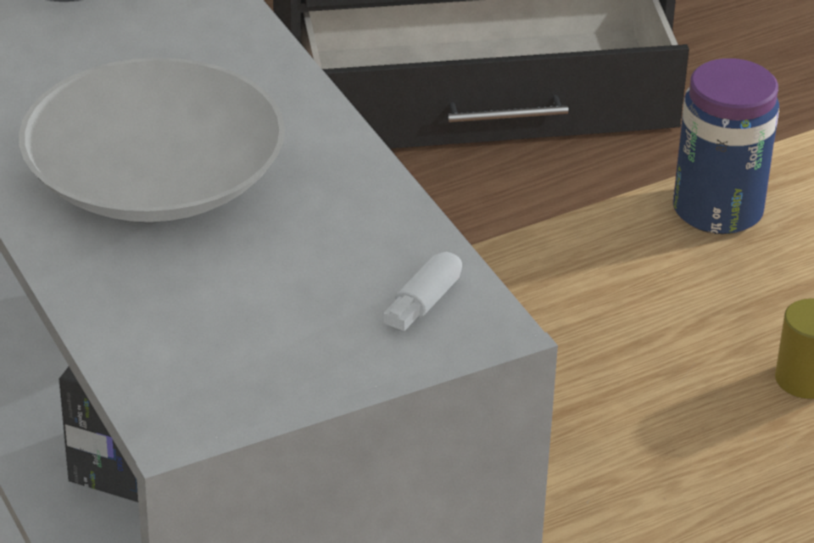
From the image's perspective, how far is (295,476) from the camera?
1104 mm

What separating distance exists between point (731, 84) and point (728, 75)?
13 millimetres

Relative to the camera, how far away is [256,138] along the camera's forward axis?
123.9cm

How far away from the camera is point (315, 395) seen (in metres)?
1.105

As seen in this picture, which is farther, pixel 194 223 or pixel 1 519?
pixel 1 519

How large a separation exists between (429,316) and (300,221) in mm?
99

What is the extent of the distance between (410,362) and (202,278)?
120mm

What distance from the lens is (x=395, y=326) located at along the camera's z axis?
113.8 centimetres

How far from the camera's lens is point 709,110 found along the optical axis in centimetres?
187.9

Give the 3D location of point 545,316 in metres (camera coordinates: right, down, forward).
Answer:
(0.109, 0.036, 1.863)

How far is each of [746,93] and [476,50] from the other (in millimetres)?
1555

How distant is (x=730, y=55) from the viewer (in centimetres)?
344.9

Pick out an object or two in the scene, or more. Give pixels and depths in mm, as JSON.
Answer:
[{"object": "plug", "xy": [423, 290], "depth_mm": 1146}]

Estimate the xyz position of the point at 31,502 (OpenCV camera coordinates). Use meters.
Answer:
(-0.215, 0.133, 1.359)

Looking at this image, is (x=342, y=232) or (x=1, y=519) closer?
(x=342, y=232)

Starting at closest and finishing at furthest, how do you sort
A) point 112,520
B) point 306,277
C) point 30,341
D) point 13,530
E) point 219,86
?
point 306,277 < point 219,86 < point 112,520 < point 30,341 < point 13,530

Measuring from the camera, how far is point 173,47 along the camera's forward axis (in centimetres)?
133.3

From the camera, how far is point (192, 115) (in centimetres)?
126.5
